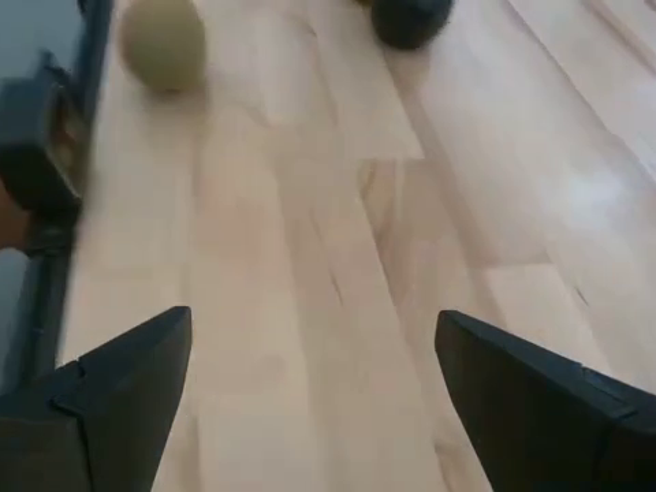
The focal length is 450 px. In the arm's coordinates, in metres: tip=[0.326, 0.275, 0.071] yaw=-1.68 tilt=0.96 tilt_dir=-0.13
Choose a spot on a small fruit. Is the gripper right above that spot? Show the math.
Small fruit: pixel (161, 40)
Spot straight below the gripper: (299, 413)
Offset right in the image ≈ -0.079 m
Offset up in the image ≈ 0.199 m
Image right, in the arm's axes = (cos(yaw), sin(yaw)) = (cos(-1.68), sin(-1.68)) = (-0.109, -0.994)
Image up, in the arm's axes = (-sin(yaw), cos(yaw)) = (0.994, -0.109)
Move = offset right * image right + offset up * image up = -0.079 * (-0.109, -0.994) + 0.199 * (0.994, -0.109) = (0.206, 0.057) m
New position = tip + move = (0.326, 0.275) + (0.206, 0.057) = (0.532, 0.332) m
Length of the move = sqrt(0.206^2 + 0.057^2) = 0.214 m
Lined up (within 0.02 m)? 0.214 >= 0.02, so no
